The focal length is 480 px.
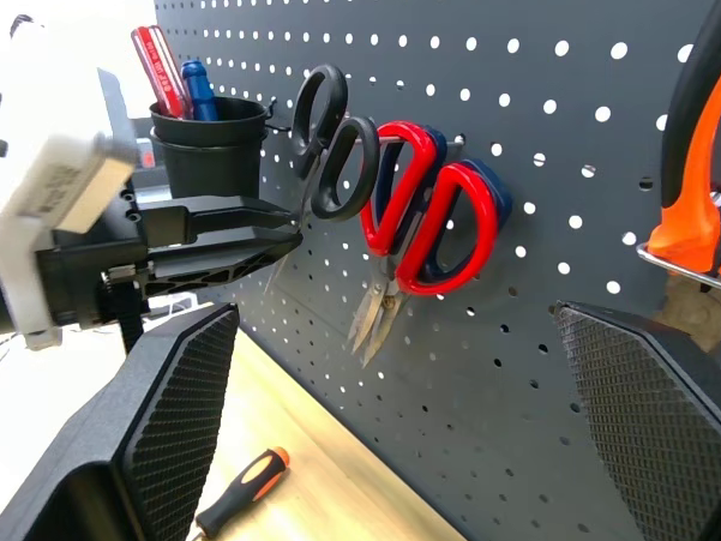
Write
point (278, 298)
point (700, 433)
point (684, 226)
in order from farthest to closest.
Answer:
point (278, 298) → point (684, 226) → point (700, 433)

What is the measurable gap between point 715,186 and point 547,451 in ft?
0.544

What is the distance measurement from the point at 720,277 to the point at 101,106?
8.16 inches

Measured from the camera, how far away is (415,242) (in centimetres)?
24.6

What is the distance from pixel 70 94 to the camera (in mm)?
118

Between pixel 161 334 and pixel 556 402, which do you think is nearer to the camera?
pixel 161 334

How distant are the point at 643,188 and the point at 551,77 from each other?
0.060 meters

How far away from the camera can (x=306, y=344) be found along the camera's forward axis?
456mm

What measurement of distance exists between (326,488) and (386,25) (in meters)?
0.335

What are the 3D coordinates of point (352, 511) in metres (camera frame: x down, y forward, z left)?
(0.186, 0.361, 0.006)

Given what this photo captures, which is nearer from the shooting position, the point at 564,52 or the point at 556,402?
the point at 564,52

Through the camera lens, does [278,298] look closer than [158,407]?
No

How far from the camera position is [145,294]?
0.193 m

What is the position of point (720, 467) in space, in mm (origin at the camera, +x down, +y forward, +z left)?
(26, 62, -47)

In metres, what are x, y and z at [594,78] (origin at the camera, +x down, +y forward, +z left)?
(-0.076, 0.188, -0.093)

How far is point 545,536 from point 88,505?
30.6 centimetres

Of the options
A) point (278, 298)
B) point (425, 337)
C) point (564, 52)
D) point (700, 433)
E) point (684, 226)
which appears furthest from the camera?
point (278, 298)

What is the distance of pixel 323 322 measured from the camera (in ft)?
1.372

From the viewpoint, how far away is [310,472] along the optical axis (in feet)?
1.291

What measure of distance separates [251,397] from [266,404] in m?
0.020

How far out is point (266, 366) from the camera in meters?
0.515

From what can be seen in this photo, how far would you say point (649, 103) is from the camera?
177 mm

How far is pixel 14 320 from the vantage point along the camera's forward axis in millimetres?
156
